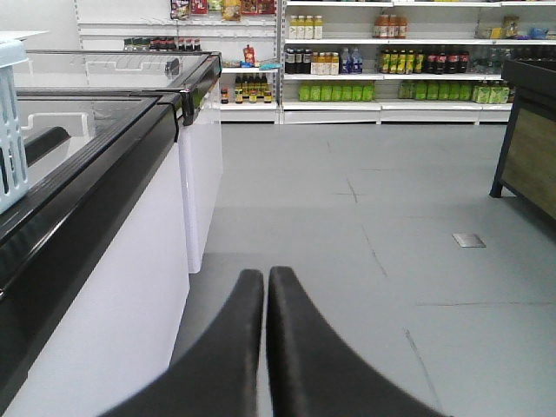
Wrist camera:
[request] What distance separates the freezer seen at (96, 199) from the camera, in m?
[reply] 0.463
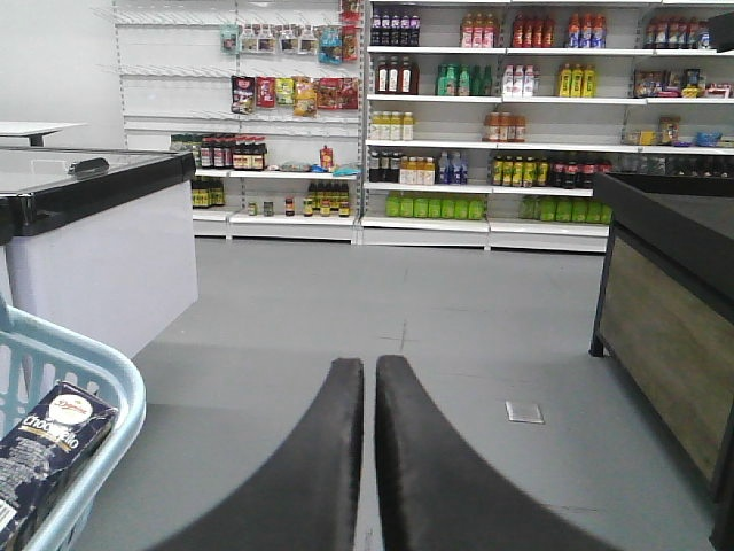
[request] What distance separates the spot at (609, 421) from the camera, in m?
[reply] 1.883
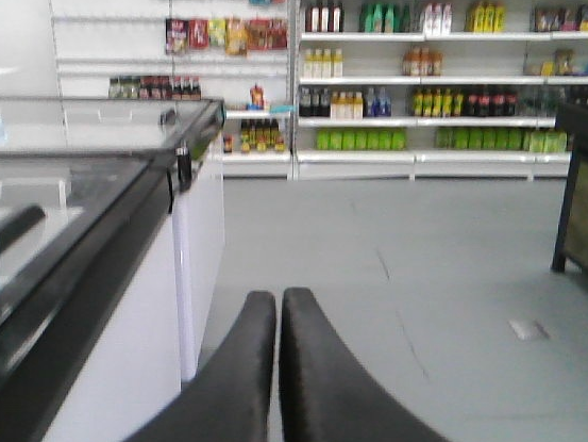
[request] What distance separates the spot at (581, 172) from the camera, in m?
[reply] 2.274
